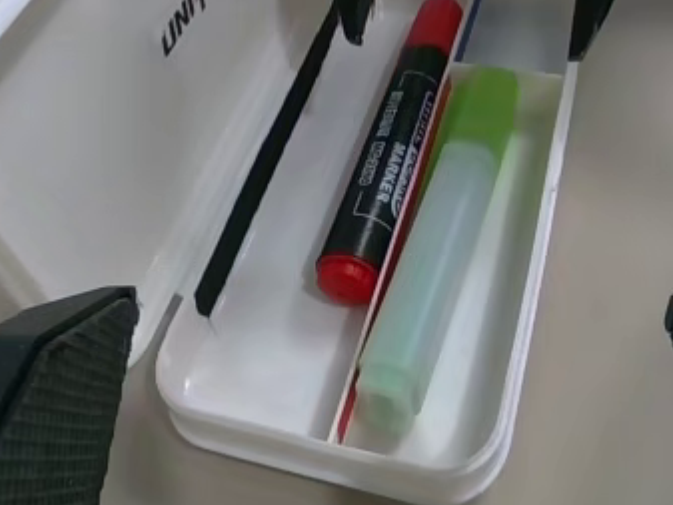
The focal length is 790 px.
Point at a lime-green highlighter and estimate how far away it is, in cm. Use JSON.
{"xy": [404, 344], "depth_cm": 18.3}
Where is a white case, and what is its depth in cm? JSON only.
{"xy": [88, 146], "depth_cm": 16.3}
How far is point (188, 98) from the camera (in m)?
0.205
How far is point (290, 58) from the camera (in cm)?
25.5
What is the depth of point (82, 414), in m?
0.084
